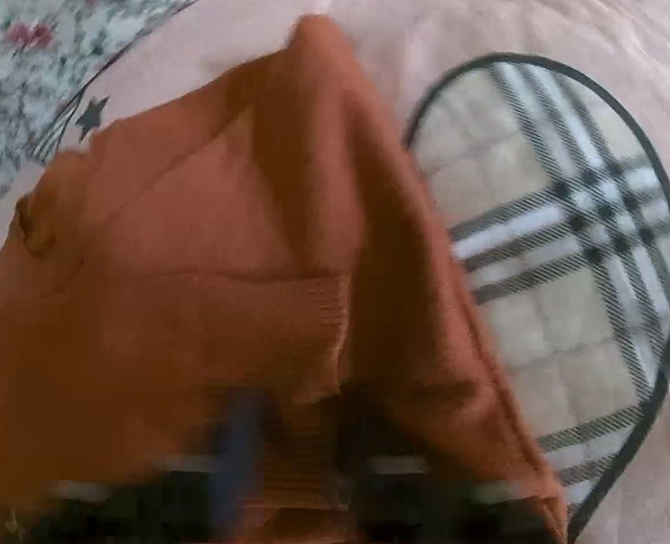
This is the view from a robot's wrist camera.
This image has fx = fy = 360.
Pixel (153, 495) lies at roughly 2.3 inches from the camera.
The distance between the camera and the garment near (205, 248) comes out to 5.8 inches.
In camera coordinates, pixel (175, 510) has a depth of 2.2 inches.
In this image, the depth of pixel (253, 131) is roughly 6.0 inches.
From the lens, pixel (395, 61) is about 5.5 inches away.
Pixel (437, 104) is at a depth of 5.1 inches.
